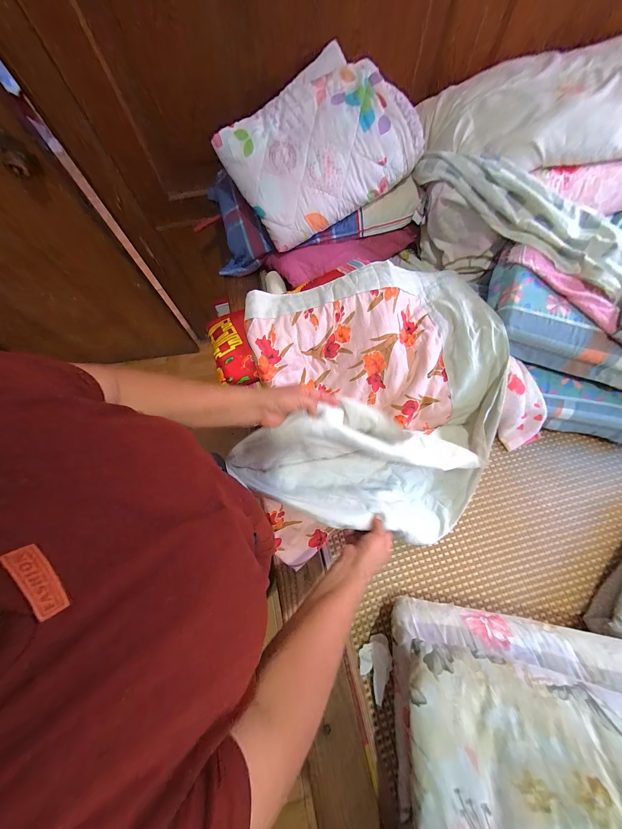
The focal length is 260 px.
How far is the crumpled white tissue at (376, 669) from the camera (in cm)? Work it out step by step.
Opposite edges: (374, 634), (378, 707)
Physical size ≈ 13.8 cm
Apparent size = √((378 - 374)² + (707 - 634)²) = 73 px
Depth = focal length × physical size / apparent size = 260 × 13.8 / 73 = 49.2 cm
